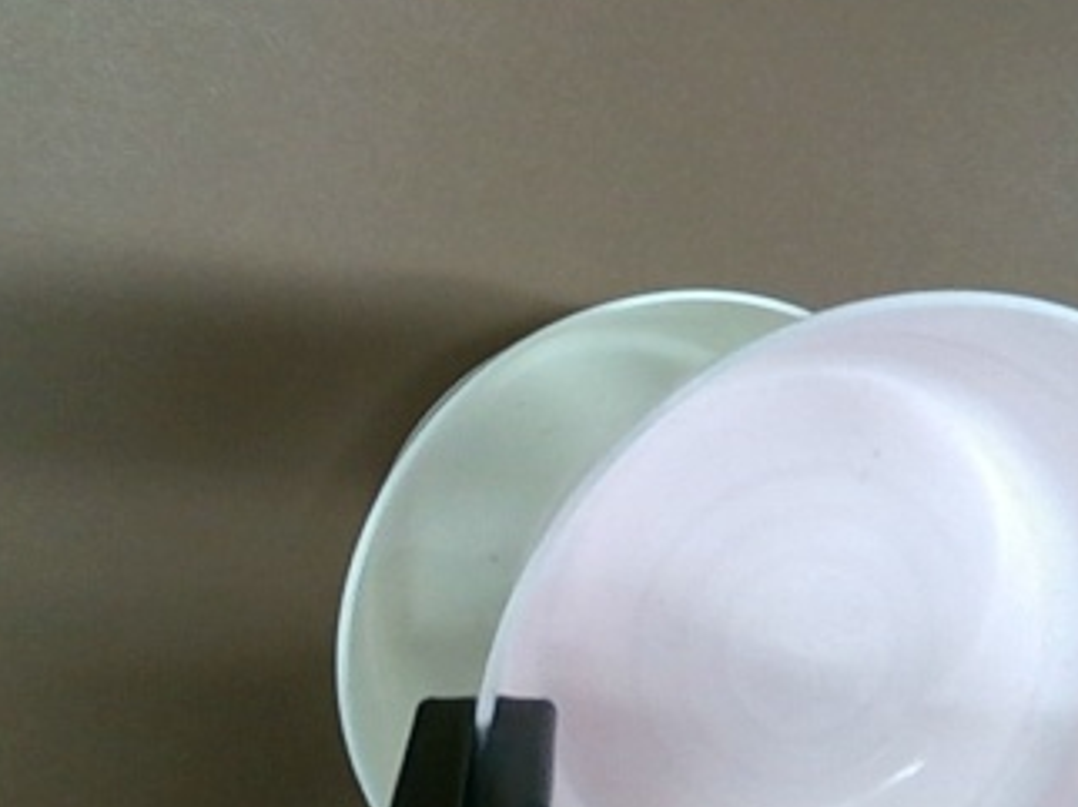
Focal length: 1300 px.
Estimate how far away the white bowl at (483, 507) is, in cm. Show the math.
Physical size ≈ 9.9 cm
Edge pixels: (335, 697), (675, 292)
Size in pixels = √((675 - 335)² + (697 - 292)²) = 529 px
Depth = focal length · physical size / size in pixels = 1300 · 9.9 / 529 = 24.3 cm
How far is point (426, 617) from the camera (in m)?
0.243
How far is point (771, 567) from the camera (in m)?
0.192
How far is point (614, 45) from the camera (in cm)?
24.6
